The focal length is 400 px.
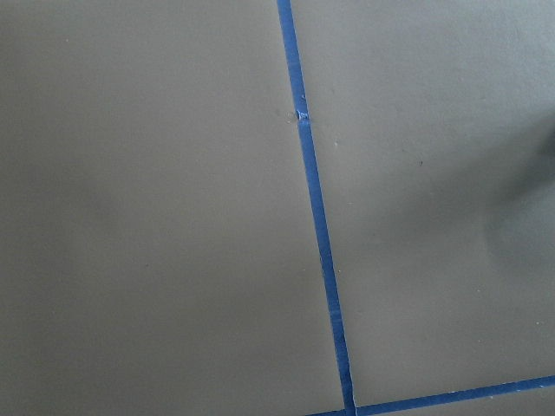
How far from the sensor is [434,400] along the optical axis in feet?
1.149

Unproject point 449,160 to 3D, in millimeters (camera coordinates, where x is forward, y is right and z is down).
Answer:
(324, 138, -40)

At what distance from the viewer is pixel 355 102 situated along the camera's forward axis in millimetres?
318

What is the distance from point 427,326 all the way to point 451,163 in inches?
5.46

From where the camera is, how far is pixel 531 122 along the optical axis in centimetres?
32.0

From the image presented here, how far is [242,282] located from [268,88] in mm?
159

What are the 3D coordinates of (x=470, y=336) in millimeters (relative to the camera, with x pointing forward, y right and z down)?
(345, 165, 108)

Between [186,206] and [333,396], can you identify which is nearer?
[186,206]

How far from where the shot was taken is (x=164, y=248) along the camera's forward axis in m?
0.336

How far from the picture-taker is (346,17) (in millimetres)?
310

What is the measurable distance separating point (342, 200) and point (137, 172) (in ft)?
0.550

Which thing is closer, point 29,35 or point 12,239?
point 29,35

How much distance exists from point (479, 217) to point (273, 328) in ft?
0.637

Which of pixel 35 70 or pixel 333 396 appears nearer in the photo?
pixel 35 70

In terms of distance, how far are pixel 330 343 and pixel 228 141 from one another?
0.627 feet

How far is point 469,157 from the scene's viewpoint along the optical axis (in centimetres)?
32.4

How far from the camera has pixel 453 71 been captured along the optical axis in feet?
1.033

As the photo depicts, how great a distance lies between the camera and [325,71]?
0.315 meters

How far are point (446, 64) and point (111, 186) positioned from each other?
0.283 m

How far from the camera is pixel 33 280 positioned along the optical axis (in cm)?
34.0

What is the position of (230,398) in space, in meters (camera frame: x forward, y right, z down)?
(0.354, -0.042, 0.165)
